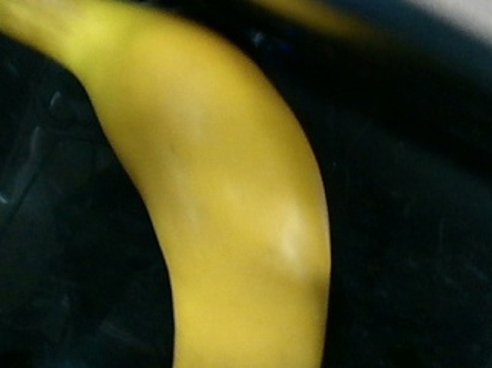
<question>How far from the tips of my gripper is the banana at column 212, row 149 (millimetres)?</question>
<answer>80 mm</answer>
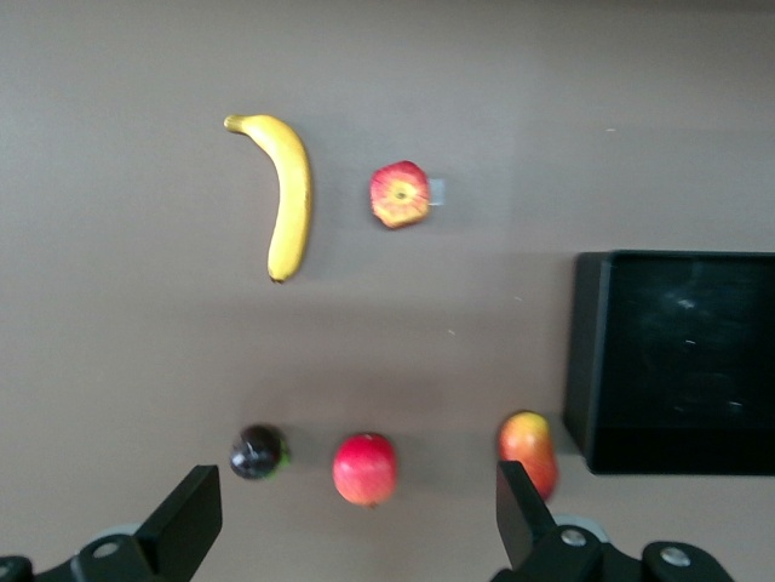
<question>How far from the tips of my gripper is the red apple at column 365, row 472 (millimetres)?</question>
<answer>393 mm</answer>
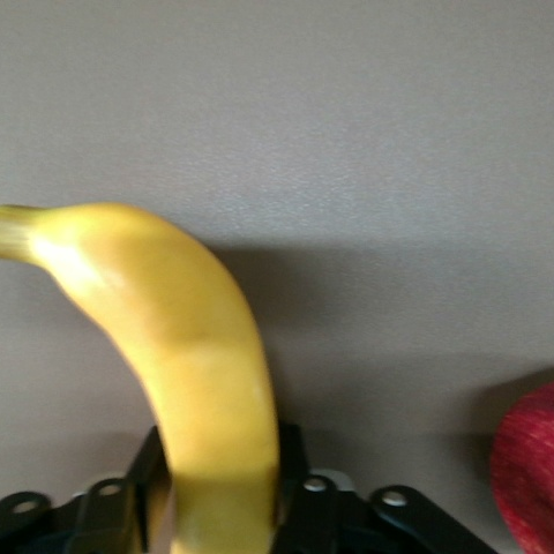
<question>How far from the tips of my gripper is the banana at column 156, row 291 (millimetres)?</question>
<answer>76 mm</answer>
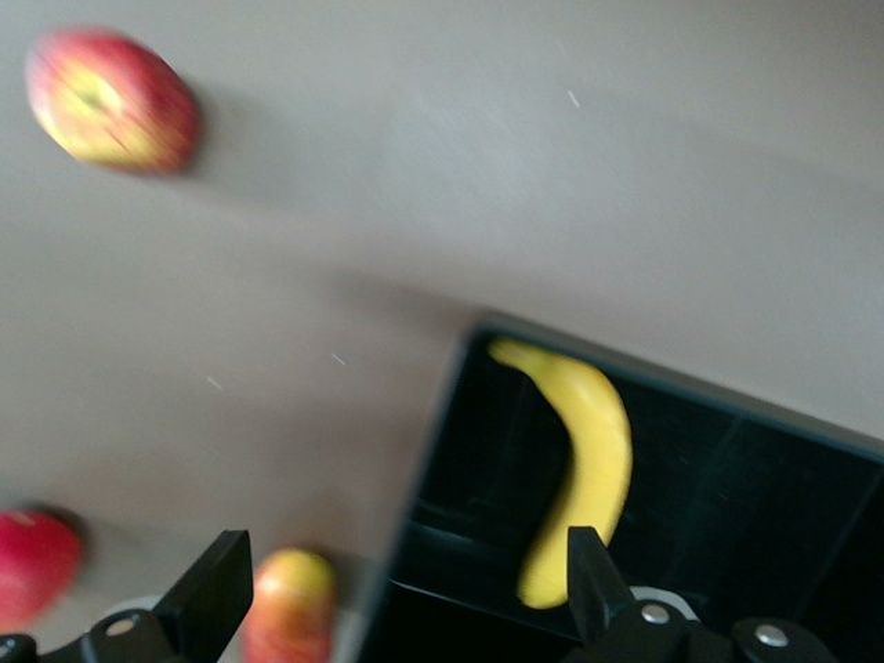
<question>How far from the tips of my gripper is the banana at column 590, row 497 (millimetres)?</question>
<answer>201 mm</answer>
